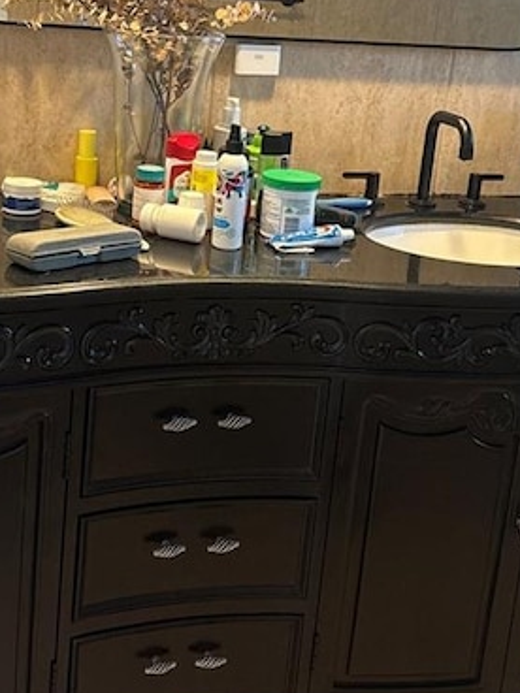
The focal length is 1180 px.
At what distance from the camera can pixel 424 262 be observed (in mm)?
1817

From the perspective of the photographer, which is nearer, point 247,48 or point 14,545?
point 14,545

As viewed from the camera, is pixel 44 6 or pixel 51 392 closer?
pixel 51 392

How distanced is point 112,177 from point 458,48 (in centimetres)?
72

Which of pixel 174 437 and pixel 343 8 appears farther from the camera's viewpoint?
pixel 343 8

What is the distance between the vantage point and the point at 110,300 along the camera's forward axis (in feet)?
5.17

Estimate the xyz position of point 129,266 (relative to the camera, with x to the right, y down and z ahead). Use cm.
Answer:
(-18, -11, 165)

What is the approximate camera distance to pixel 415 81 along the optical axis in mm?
2206

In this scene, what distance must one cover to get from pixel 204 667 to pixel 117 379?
0.50 meters

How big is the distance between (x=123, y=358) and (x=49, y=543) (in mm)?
285

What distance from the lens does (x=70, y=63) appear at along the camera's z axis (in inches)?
78.2

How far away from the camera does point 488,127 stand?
2.30m

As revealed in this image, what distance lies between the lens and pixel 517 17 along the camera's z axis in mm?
2229

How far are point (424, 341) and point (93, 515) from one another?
537 millimetres

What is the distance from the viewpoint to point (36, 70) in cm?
197

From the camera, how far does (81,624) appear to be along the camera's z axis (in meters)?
1.76

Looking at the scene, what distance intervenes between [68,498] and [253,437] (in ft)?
0.91

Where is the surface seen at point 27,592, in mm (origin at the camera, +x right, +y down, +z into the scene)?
(-328, 343, 1705)

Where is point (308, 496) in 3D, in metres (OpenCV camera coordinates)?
(0.07, 0.22, 1.80)

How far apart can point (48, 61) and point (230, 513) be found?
82cm

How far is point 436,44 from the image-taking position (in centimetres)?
219
